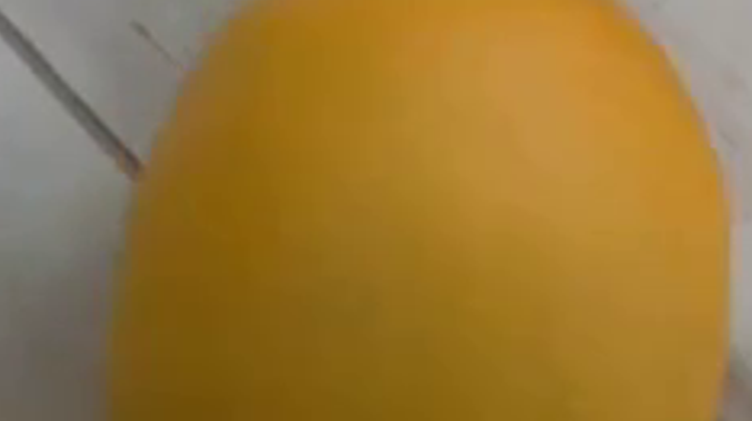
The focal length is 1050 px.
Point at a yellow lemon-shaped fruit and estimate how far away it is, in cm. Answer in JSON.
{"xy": [416, 313], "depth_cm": 7.8}
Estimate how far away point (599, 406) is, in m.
0.079
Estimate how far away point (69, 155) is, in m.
0.128
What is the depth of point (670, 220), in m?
0.082
